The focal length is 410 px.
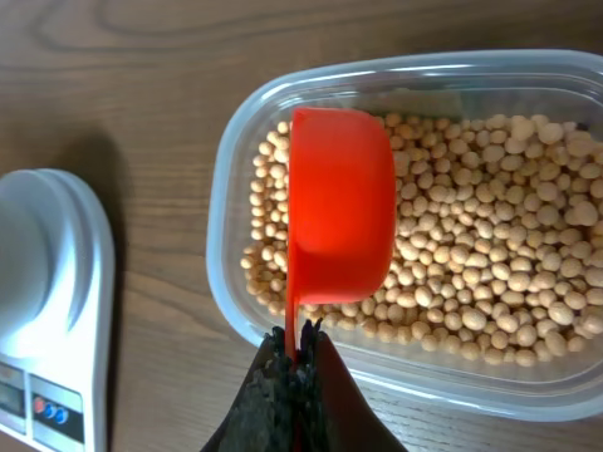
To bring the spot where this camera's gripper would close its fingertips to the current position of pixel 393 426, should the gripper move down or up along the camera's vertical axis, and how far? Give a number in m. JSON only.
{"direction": "down", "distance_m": 0.069}

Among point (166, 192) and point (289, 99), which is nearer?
point (289, 99)

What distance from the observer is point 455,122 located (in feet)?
0.541

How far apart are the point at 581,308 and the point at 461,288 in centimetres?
3.9

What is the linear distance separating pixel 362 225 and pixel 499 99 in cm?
8.8

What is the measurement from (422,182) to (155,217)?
19.9 centimetres

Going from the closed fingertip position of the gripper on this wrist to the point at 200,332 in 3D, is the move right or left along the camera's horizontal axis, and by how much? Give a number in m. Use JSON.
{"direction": "left", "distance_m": 0.063}

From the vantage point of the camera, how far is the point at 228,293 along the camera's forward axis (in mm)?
174

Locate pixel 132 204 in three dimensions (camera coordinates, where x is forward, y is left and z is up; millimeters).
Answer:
(301, 127, 17)

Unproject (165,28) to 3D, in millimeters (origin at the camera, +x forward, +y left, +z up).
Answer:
(297, 101, 147)

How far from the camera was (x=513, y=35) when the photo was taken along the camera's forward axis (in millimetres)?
199

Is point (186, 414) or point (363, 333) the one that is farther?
point (186, 414)

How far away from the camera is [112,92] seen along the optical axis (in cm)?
31.8

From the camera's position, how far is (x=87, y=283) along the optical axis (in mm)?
279

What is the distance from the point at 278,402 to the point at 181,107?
0.259 meters

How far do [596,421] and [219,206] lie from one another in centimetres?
18.6

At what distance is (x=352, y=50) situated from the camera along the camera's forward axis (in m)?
0.233

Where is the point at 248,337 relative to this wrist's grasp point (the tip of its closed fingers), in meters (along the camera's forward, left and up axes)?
(0.074, 0.018, -0.012)

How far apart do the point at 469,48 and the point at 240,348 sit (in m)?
0.212

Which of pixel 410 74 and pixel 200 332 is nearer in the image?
pixel 410 74

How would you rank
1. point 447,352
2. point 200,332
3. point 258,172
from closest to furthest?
point 447,352 → point 258,172 → point 200,332

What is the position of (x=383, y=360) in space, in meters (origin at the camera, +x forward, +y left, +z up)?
(0.150, -0.030, -0.049)

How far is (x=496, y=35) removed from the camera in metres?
0.202

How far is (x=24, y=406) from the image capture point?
0.318 m

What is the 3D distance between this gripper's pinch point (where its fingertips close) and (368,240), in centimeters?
3.7

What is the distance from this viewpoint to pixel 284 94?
0.170 meters

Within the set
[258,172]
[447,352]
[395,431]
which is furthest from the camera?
[395,431]
